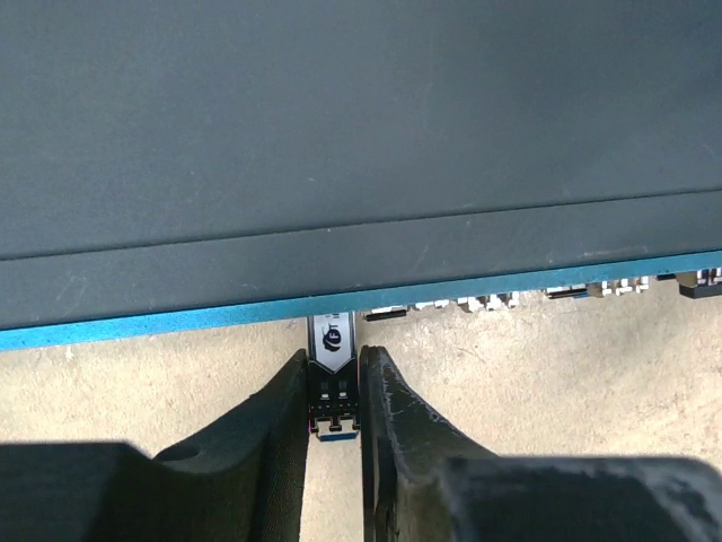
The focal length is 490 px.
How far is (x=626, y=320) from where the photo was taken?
0.17m

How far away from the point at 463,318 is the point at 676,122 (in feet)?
0.27

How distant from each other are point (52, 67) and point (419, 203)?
0.08 meters

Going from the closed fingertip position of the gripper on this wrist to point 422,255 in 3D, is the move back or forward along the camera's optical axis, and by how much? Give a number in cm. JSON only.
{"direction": "back", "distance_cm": 3.3}

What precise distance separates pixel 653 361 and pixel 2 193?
205mm

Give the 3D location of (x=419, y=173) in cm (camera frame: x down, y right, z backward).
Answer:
(-2.2, 1.3, -11.2)

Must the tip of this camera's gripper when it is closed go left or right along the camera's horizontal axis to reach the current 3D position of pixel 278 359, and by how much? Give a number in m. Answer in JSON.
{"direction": "left", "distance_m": 0.022}

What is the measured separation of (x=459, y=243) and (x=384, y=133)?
1.22 inches

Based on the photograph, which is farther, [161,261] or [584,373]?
[584,373]

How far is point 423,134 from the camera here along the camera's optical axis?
4.34 inches

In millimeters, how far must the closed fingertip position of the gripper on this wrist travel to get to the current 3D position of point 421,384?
35

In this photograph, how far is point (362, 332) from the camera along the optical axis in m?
0.16

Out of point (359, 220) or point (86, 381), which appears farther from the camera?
point (86, 381)

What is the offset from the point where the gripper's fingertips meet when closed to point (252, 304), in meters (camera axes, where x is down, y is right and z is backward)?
(-0.018, -0.020, 0.036)

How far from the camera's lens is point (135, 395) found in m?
0.16

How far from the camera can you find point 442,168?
0.11 metres

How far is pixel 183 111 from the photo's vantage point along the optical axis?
0.341 feet

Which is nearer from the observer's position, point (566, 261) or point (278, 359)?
point (566, 261)

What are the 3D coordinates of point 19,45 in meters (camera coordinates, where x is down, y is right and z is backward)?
(-0.045, -0.069, -0.099)

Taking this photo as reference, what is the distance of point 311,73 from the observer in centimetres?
10.5

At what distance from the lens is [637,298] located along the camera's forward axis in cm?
17.1

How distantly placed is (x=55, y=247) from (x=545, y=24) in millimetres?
120

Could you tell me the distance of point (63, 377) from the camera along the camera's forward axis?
0.504ft

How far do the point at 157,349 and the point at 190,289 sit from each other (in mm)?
56

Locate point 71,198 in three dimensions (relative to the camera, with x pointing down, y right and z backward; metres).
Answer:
(-0.016, -0.062, -0.105)
